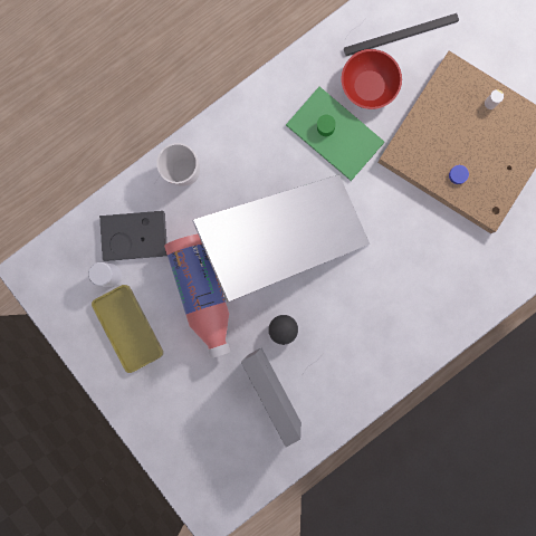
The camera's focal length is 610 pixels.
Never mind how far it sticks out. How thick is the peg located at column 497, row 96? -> Approx. 2 cm
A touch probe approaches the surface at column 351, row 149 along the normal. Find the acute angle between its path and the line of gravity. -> Approx. 0 degrees
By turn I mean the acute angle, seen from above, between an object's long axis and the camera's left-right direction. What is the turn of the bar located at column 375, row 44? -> Approx. 17 degrees
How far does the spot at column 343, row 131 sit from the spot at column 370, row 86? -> Approx. 8 cm
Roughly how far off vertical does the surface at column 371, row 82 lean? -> Approx. 90 degrees
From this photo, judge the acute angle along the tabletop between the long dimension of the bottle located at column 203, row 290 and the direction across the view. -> Approx. 73 degrees
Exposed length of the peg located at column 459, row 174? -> Approx. 1 cm
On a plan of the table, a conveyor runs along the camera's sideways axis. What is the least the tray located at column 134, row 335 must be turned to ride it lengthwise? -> Approx. 62 degrees
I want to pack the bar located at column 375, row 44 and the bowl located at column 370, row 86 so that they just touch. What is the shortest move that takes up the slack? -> Approx. 2 cm
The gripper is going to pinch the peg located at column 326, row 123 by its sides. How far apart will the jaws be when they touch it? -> Approx. 3 cm
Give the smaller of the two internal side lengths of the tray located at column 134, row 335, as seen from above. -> Approx. 5 cm
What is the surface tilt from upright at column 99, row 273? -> Approx. 90 degrees
